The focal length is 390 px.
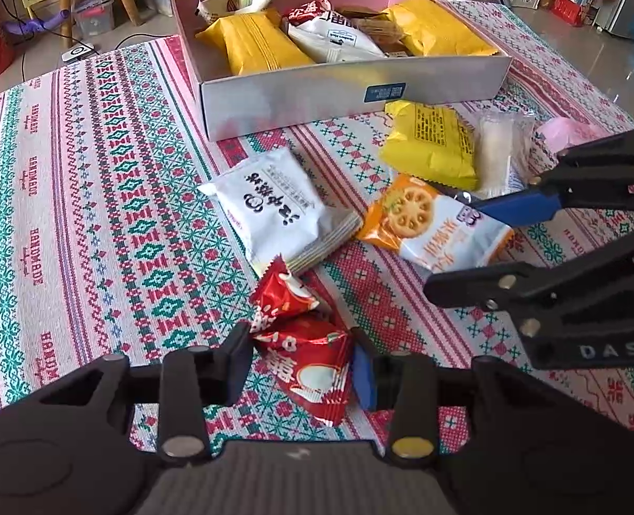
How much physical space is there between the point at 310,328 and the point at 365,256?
7.0 cm

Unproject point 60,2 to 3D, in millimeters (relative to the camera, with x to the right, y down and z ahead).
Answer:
(-703, -705, 728)

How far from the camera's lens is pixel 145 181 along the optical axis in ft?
0.716

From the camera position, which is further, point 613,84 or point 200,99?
point 613,84

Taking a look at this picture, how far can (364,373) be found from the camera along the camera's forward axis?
0.122 metres

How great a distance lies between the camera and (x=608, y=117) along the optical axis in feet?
1.082

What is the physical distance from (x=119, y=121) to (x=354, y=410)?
0.246m

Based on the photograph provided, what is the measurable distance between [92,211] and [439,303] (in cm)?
19.6

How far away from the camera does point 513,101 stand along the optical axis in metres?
0.305

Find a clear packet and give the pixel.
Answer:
(500, 148)

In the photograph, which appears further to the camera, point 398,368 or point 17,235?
point 17,235

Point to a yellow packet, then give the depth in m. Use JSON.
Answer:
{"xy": [432, 137], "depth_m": 0.209}

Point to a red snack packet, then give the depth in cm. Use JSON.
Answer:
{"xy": [291, 305], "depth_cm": 15.0}

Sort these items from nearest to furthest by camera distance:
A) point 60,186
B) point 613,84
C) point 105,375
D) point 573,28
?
point 105,375 < point 60,186 < point 613,84 < point 573,28

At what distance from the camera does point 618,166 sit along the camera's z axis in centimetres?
13.2

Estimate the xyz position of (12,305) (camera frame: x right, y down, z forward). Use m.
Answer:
(-0.164, 0.028, 0.163)

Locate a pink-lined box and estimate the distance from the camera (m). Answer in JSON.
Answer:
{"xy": [291, 106], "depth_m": 0.235}

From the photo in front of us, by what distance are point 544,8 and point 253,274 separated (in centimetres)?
217.1

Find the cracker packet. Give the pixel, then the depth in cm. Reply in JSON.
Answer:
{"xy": [421, 221], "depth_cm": 19.1}

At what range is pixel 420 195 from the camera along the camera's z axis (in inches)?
7.77

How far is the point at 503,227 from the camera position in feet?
0.601

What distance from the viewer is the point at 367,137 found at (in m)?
0.250

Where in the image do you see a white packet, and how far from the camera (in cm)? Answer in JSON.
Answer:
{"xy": [270, 205], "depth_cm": 19.5}
